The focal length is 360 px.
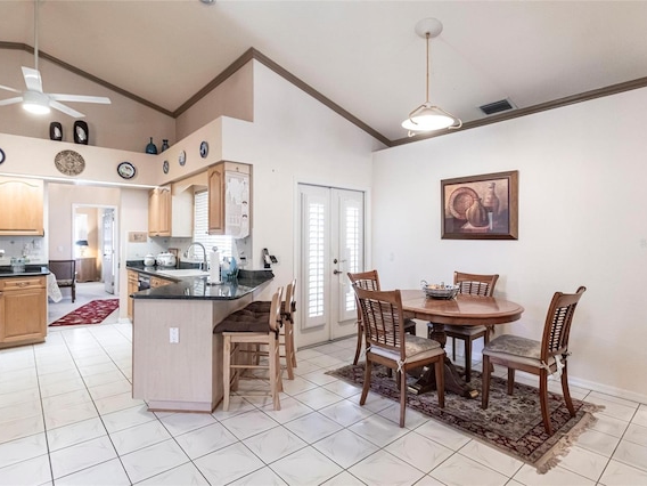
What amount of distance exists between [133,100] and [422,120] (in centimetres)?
495

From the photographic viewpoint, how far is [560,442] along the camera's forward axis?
97.0 inches

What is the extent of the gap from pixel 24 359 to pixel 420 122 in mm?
4959

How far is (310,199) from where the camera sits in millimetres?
4599

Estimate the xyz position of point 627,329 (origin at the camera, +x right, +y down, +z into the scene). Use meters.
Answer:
(2.61, 0.74, 3.16)

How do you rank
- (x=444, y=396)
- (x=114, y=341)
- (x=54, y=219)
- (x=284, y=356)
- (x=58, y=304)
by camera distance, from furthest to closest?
1. (x=54, y=219)
2. (x=58, y=304)
3. (x=114, y=341)
4. (x=284, y=356)
5. (x=444, y=396)

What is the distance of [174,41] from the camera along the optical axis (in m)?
4.09

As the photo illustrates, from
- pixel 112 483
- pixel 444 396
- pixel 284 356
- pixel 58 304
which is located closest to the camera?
pixel 112 483

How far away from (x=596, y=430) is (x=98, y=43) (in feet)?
21.1

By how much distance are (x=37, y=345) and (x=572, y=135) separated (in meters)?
6.61

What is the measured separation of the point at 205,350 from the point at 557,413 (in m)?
2.79

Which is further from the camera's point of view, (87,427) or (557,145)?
(557,145)

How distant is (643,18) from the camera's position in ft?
9.00

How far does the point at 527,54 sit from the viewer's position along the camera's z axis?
327 cm

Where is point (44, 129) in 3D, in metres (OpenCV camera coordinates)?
(-4.00, -1.63, 5.08)

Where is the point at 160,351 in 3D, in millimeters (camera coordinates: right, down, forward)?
(-1290, 855, 2811)

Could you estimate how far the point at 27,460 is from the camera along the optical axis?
2.19m

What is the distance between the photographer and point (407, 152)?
482 centimetres

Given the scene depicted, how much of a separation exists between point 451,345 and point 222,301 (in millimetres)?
2834

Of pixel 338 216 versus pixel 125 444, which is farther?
pixel 338 216

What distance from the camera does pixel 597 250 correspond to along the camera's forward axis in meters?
3.31

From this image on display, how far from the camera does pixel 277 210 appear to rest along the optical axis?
4.22m
